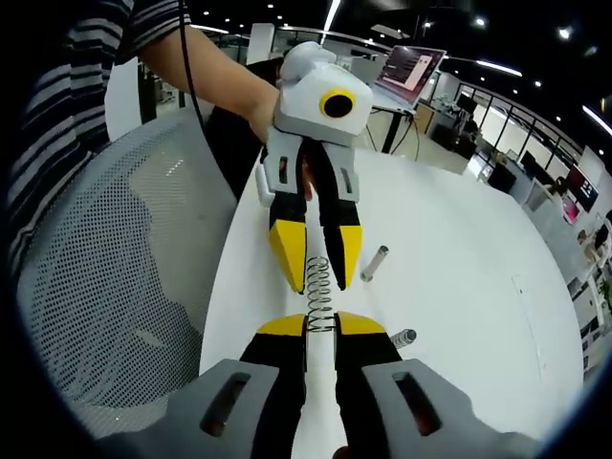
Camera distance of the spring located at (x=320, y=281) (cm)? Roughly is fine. 14 cm
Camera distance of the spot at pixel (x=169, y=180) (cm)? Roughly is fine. 19 cm
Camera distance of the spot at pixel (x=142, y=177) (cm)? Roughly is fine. 15 cm
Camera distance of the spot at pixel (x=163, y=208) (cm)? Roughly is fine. 18 cm
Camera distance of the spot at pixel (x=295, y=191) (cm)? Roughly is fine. 15 cm
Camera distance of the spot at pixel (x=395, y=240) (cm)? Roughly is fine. 31 cm
